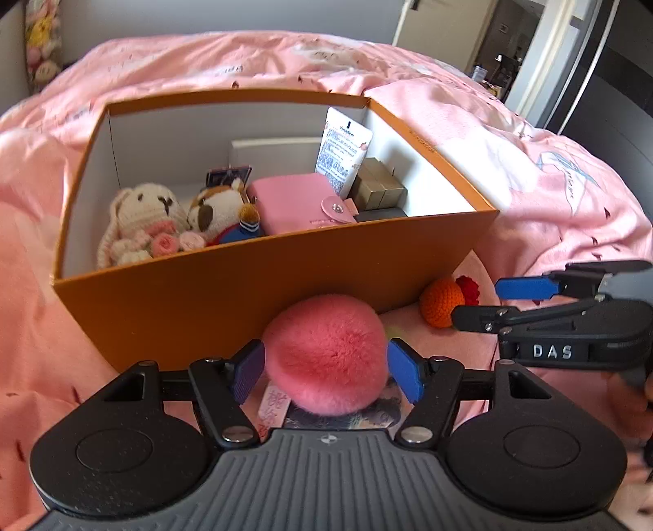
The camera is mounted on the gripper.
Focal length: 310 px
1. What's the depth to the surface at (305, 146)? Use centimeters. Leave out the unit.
31.7
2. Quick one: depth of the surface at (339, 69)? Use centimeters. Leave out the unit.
69.6
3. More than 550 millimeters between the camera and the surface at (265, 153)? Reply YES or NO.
NO
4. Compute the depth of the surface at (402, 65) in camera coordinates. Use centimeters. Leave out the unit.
97.1
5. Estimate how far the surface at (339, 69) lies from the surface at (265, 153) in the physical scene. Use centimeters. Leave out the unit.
59.0
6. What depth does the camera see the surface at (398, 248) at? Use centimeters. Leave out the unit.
18.9
